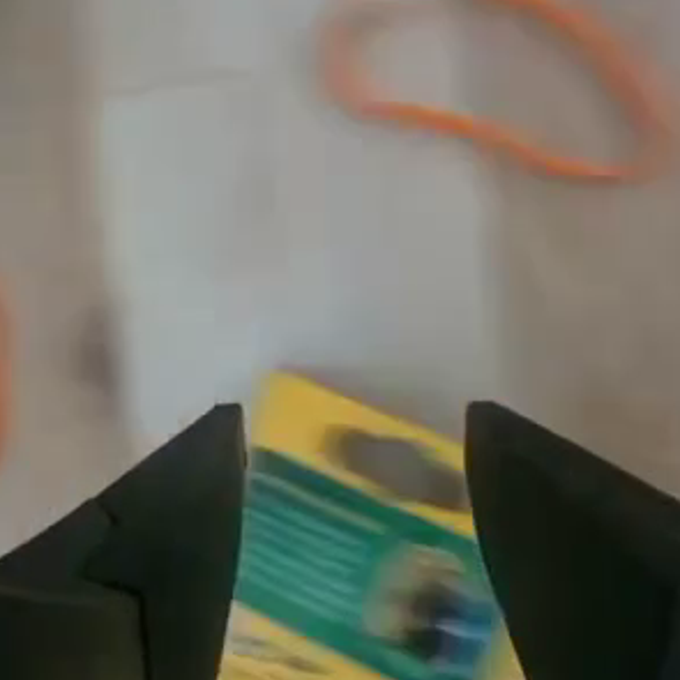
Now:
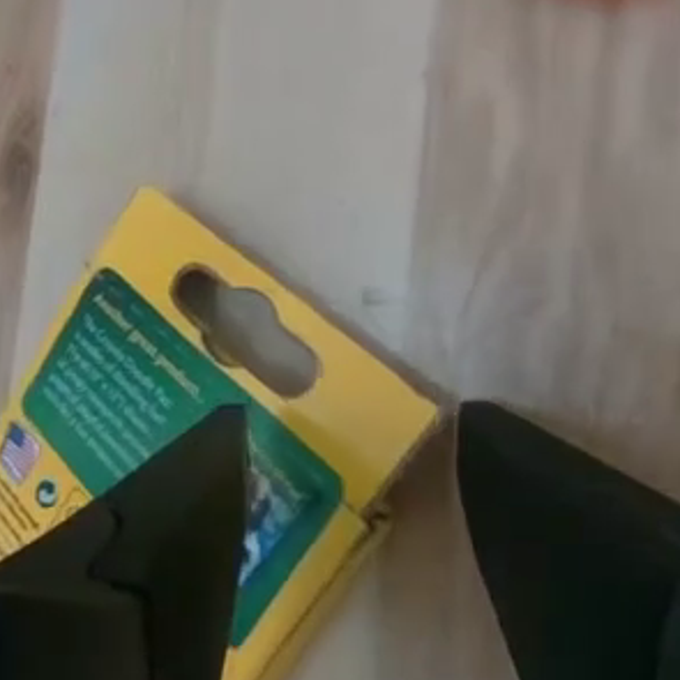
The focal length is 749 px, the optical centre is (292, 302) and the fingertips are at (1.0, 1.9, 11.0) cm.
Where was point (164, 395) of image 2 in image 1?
[351, 538]
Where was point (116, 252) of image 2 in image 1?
[265, 432]
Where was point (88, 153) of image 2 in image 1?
[174, 341]
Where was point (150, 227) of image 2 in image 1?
[288, 404]
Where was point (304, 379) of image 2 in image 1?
[461, 494]
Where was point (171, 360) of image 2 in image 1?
[345, 507]
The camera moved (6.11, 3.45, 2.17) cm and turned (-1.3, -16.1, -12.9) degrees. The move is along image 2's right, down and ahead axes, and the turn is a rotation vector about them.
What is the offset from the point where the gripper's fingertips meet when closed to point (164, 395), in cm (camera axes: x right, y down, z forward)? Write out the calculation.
In image 1: (351, 538)
Lens distortion: small
Corrected for the turn = (351, 538) rotated by (1.3, 16.1, 12.9) degrees = (514, 563)
Parallax in x = 514 - 164 = 350 px
Pixels from centre = 514 - 292 = 222 px
Depth = (focal length * move right - pixels from centre * move ahead) / parallax = (749 * 6.11 - 222 * 2.17) / 350 = (4576.39 - 481.74) / 350 = 4094.65 / 350 = 11.7 cm
Right of the camera = (x - centre x) * depth / focal length = (164 - 292) * 11.7 / 749 = -2.0 cm
Down from the camera = (y - centre y) * depth / focal length = (395 - 302) * 11.7 / 749 = 1.5 cm
From the fingertips = (right, down, depth) - fingertips = (-2.0, 1.5, 11.7) - (1.0, 1.9, 11.0) = (-3.0, -0.4, 0.7) cm
If I closed now, would that point be between the fingertips? maybe
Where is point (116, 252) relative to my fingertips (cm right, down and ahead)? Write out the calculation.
In image 1: (265, 432)
Lens distortion: small
Corrected for the turn = (265, 432) rotated by (1.3, 16.1, 12.9) degrees = (450, 432)
Parallax in x = 450 - 116 = 334 px
Pixels from centre = 450 - 292 = 158 px
Depth = (focal length * move right - pixels from centre * move ahead) / parallax = (749 * 6.11 - 158 * 2.17) / 334 = (4576.39 - 342.86) / 334 = 4233.53 / 334 = 12.7 cm
Right of the camera = (x - centre x) * depth / focal length = (116 - 292) * 12.7 / 749 = -3.0 cm
Down from the camera = (y - centre y) * depth / focal length = (252 - 302) * 12.7 / 749 = -0.8 cm
From the fingertips = (right, down, depth) - fingertips = (-3.0, -0.8, 12.7) - (1.0, 1.9, 11.0) = (-4.0, -2.7, 1.7) cm
If I closed now, would that point be between the fingertips? no
